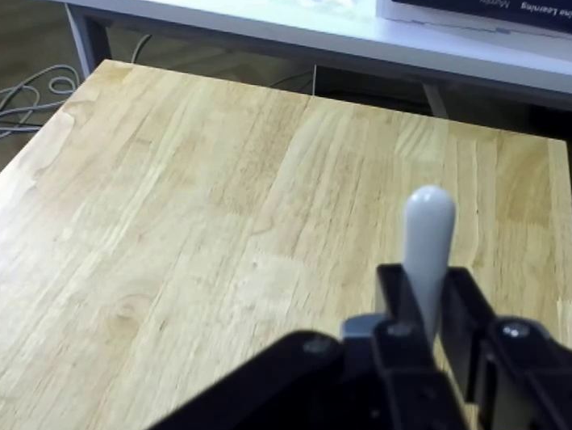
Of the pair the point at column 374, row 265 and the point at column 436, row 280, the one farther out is the point at column 374, row 265.
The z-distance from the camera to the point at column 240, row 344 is seventeen inches.
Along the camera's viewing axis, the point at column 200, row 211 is twenty-one inches out.
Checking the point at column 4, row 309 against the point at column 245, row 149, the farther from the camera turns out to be the point at column 245, row 149.
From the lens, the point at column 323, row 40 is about twenty-seven inches away.
